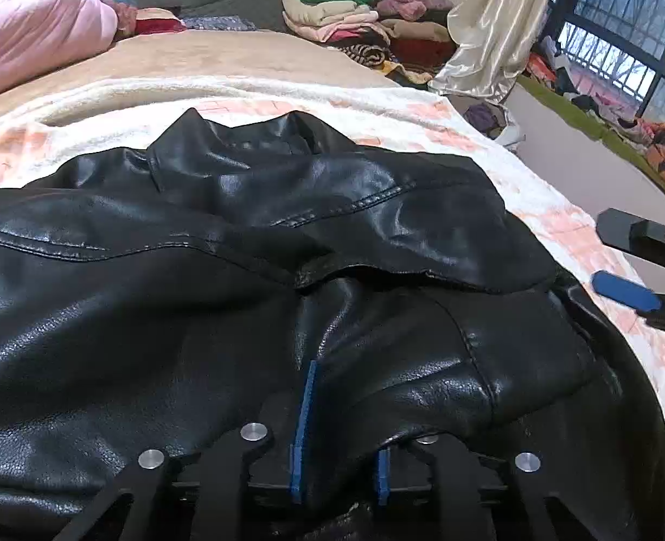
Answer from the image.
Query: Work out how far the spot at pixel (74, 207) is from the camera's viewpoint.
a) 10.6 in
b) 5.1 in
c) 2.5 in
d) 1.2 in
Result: b)
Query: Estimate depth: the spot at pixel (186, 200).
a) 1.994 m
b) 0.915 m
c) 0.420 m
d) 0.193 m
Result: d)
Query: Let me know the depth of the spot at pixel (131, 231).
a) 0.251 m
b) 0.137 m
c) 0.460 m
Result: b)
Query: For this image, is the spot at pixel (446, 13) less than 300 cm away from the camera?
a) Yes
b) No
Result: a)
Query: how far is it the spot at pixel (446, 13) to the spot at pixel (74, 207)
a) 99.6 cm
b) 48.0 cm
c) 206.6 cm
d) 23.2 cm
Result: c)
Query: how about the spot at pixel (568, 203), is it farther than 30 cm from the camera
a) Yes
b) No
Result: a)
